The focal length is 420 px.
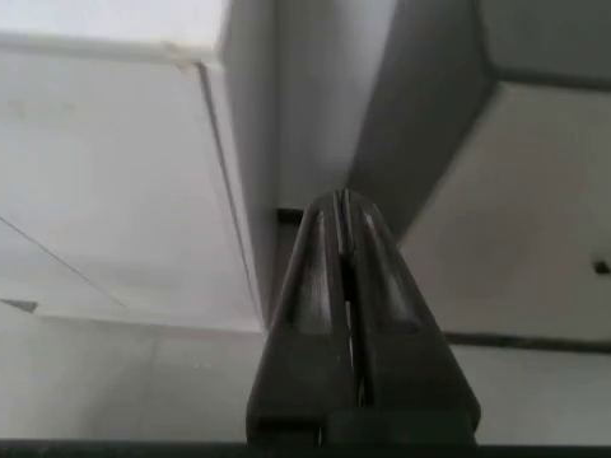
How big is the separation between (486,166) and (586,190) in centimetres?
11.8

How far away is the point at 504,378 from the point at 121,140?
1.10 meters

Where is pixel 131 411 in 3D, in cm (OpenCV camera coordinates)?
(-41.1, 43.3, 99.0)

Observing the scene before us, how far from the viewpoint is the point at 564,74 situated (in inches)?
11.86

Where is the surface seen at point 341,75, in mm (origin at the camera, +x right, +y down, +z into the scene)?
(63, -264, 715)

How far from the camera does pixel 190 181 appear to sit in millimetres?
398

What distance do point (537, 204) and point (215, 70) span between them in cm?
35.0

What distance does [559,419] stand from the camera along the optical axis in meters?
1.05

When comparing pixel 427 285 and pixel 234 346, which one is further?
pixel 234 346

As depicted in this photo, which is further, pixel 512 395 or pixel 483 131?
pixel 512 395

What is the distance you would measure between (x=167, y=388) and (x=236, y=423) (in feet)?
0.61

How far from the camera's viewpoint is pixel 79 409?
98.1 centimetres

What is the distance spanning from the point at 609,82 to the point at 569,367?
105.3 centimetres

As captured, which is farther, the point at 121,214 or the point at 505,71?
the point at 121,214

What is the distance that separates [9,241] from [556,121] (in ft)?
2.20

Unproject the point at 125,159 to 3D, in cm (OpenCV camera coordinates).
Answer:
(-16.0, -6.2, 37.3)

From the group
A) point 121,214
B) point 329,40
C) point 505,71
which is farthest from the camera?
point 329,40

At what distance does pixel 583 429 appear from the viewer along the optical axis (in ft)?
3.43

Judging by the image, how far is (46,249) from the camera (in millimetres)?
604

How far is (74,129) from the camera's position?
13.33 inches

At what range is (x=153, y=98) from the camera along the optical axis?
0.30 m

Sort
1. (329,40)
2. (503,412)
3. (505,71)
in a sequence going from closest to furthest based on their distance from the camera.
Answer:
(505,71) → (329,40) → (503,412)

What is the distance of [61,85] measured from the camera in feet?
0.97
